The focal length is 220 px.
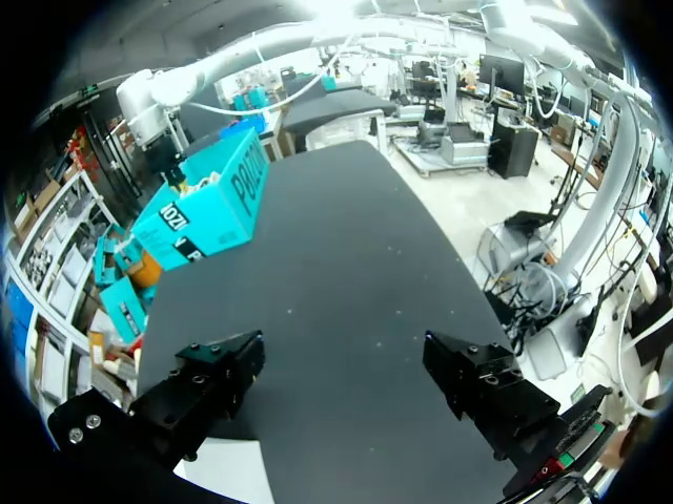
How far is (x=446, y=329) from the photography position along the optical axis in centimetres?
26.8

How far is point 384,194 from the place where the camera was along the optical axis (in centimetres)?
47.7

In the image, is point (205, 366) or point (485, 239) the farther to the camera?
point (485, 239)

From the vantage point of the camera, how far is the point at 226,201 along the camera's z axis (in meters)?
0.367

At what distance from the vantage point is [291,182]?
0.587m

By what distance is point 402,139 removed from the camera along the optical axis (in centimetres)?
224.8

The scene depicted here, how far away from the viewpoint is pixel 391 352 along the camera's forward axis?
0.866 ft

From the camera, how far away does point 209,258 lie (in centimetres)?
44.4

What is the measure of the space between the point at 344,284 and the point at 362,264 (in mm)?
47

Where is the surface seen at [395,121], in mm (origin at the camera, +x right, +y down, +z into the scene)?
(781, -2001, 2746)

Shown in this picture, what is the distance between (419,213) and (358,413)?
0.366m

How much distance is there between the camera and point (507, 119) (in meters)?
1.315

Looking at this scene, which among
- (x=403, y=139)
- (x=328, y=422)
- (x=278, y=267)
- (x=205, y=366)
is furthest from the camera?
(x=403, y=139)

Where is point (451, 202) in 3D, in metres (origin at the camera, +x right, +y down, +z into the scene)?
(0.840, -0.430, 1.530)

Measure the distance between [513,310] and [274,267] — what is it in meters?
1.034

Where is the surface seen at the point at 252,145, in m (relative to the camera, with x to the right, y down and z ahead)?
(-0.257, -0.324, 0.543)

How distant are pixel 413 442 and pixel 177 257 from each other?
1.908ft

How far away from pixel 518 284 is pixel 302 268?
971 mm

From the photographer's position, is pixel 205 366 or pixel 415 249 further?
pixel 415 249

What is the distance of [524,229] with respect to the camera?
0.822m

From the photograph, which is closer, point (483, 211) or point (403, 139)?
point (483, 211)

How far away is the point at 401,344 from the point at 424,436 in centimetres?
12.8

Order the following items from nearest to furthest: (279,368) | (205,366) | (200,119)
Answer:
(205,366), (279,368), (200,119)
